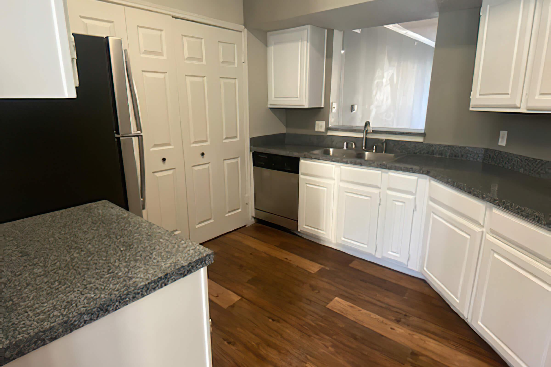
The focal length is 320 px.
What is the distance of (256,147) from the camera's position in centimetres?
336

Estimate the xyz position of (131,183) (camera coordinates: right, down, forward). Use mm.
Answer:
(-777, -1, 1729)

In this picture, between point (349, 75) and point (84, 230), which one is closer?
point (84, 230)

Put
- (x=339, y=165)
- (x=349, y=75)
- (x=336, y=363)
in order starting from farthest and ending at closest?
(x=349, y=75) > (x=339, y=165) > (x=336, y=363)

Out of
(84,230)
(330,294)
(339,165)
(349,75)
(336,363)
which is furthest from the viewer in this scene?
(349,75)

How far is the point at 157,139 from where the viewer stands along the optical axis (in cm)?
258

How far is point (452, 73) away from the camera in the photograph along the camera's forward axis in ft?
8.54

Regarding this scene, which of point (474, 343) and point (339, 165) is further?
point (339, 165)

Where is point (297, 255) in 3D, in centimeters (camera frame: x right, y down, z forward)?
(20, 65, 289)

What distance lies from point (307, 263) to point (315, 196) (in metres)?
0.62

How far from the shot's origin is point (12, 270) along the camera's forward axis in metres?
0.86

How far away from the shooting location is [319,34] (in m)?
3.10

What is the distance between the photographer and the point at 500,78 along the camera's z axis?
1.94m

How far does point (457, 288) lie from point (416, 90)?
3.30 meters

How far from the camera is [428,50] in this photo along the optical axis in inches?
182

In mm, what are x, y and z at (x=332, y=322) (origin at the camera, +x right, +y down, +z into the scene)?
(363, 882, 2031)

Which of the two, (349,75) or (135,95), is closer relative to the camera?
(135,95)

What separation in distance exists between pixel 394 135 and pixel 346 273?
136cm

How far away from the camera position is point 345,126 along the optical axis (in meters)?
3.58

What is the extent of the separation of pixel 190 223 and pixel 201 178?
43cm

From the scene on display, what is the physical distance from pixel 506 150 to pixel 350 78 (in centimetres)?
195

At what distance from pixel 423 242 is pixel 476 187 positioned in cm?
69

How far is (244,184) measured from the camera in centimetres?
348
